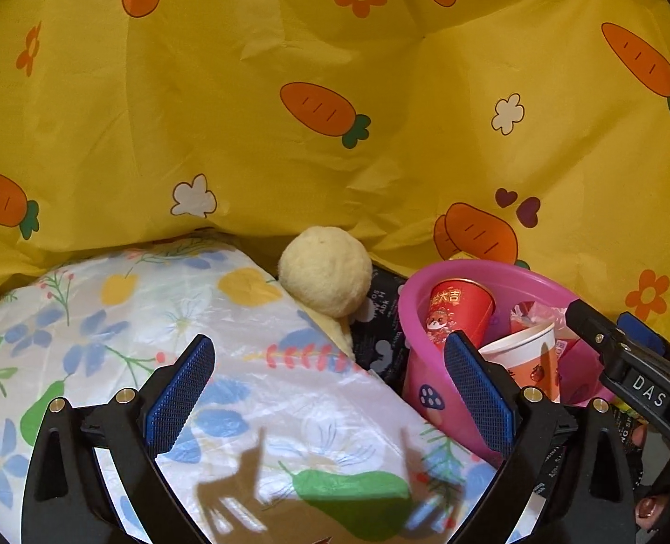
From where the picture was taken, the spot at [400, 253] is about 0.56 m away.
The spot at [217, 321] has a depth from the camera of 0.28 m.
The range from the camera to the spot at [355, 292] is 0.40 m.
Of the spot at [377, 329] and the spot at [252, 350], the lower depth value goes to the spot at [252, 350].
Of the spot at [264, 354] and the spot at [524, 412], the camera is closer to the spot at [524, 412].
